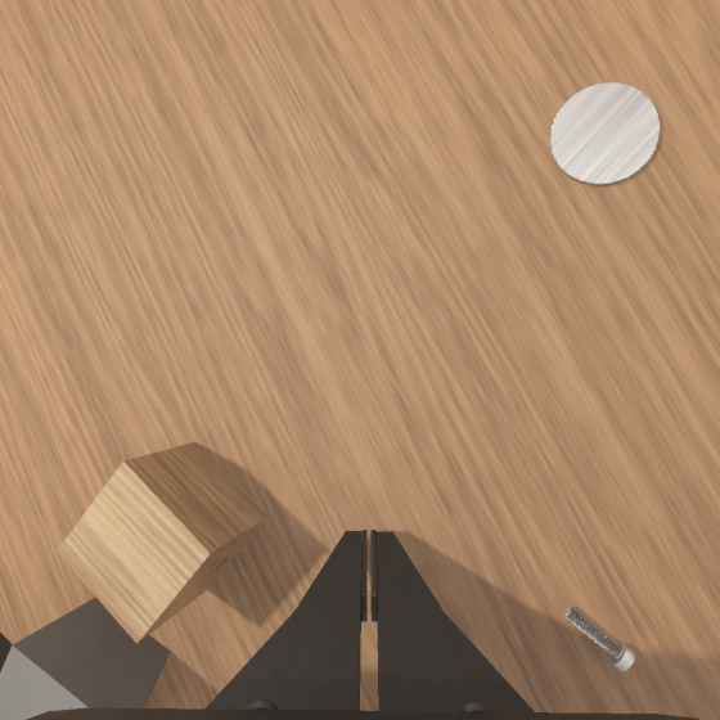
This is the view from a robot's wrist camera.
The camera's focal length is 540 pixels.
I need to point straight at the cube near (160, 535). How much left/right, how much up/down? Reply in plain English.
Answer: Move 0.052 m to the left and 0.012 m up to align with the cube near (160, 535).
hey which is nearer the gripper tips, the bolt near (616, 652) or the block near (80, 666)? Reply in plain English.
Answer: It would be the bolt.
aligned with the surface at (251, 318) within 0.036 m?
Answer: nope
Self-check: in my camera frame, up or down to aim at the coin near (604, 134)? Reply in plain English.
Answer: Looks like up.
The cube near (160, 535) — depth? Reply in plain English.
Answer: Looks like 0.134 m.
